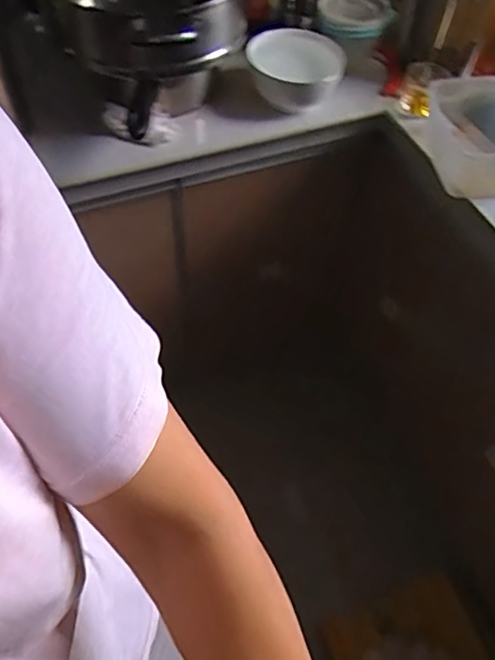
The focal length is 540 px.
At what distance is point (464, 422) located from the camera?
3.250ft

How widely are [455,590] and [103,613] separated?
846mm

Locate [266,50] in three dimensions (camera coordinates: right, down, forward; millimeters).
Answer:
(27, -391, 756)

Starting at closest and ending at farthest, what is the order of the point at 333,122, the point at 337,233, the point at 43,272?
1. the point at 43,272
2. the point at 333,122
3. the point at 337,233

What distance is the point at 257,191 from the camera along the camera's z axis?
41.69 inches

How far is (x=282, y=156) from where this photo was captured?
861 mm

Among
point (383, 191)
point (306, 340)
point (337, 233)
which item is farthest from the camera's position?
point (306, 340)

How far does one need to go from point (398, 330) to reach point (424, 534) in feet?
1.346

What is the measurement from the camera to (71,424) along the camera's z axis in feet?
0.753

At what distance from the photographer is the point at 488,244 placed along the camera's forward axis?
2.476 feet

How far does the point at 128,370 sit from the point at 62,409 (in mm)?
35

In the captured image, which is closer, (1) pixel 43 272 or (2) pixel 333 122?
(1) pixel 43 272

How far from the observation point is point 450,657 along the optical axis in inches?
38.33

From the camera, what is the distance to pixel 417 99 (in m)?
0.818

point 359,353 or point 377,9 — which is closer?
point 377,9

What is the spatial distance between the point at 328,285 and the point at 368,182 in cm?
24.2

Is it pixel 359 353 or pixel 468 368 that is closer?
pixel 468 368

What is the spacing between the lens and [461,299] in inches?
35.03

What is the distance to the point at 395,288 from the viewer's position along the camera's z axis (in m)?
1.004

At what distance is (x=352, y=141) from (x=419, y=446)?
600 millimetres

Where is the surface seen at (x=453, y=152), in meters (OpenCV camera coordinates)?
(0.287, -0.247, 0.751)

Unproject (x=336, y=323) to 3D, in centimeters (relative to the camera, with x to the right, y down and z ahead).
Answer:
(18.6, -1.4, 112.4)

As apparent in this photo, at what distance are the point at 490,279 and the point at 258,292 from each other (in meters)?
0.494
